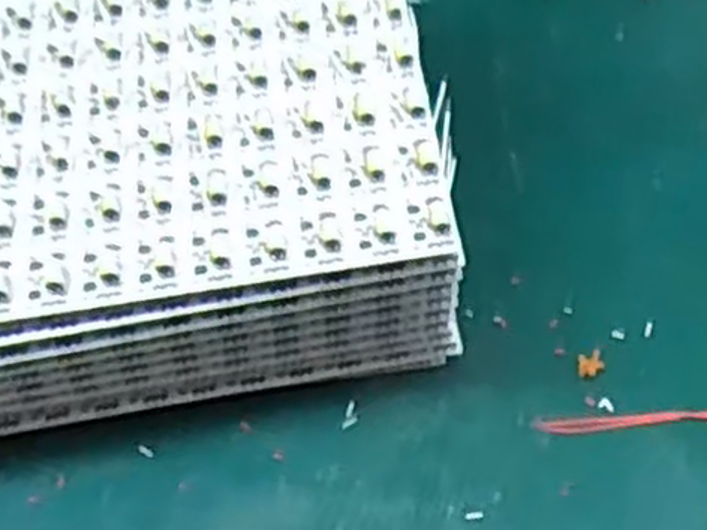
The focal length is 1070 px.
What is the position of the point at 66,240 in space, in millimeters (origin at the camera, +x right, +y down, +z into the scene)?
(-118, -9, 455)

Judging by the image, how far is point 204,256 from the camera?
1.457 ft

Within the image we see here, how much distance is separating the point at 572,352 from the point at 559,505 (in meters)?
0.081

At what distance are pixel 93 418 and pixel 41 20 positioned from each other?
0.647ft

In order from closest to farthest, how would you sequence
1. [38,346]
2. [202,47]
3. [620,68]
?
[38,346] < [202,47] < [620,68]

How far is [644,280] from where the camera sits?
0.524 m

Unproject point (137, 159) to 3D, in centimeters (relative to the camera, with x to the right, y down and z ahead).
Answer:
(-9.3, -4.4, 48.0)

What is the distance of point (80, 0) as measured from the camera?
55.6 cm

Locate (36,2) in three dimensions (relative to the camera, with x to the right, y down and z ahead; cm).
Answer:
(-15.5, -12.7, 55.8)

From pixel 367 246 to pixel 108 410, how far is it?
148 mm

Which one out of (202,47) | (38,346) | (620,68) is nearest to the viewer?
(38,346)

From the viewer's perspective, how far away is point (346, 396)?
1.636 ft

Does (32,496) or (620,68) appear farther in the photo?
(620,68)

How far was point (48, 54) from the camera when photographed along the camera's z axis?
0.530m

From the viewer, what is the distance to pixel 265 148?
0.481 m

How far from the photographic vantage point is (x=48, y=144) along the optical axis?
48.4 centimetres

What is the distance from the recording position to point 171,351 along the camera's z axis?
46.4cm

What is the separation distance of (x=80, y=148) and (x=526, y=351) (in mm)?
220

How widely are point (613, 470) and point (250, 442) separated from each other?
6.44 inches

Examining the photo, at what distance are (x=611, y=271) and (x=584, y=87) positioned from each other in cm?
13.8

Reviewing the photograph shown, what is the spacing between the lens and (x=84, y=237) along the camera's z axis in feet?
1.495

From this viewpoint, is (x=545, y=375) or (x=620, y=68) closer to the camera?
(x=545, y=375)
